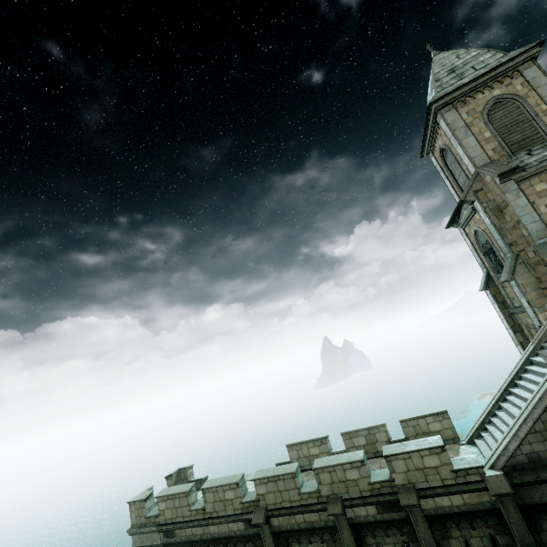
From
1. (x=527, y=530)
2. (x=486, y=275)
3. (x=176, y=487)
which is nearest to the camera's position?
(x=527, y=530)

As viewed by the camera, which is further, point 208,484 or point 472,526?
point 208,484

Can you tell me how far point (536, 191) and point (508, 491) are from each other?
13.0m

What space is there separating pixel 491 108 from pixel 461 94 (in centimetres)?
181

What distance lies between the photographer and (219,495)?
13.0m

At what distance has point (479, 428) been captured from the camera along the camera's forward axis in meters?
12.1

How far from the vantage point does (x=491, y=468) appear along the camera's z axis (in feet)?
31.4

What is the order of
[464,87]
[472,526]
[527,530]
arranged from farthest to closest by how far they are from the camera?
1. [464,87]
2. [472,526]
3. [527,530]

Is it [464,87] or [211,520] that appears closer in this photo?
[211,520]

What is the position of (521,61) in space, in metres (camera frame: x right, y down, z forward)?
(13.61, -11.60, 14.99)

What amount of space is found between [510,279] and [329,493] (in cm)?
1317

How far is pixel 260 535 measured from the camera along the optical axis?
12.1 m

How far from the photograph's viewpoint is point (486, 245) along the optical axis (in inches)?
646

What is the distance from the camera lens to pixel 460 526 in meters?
9.56

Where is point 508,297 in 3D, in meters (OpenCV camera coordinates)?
(14.04, 1.45, 16.31)

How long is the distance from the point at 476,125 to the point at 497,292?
10.1 meters

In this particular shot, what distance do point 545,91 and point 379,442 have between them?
66.4 ft

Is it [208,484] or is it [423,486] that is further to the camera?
[208,484]

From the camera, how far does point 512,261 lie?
13.8 metres

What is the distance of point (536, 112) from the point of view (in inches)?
567

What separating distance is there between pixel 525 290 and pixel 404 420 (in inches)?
344

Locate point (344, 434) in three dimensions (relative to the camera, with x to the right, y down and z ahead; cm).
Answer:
(372, 849, 1441)

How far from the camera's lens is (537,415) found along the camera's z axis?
927cm
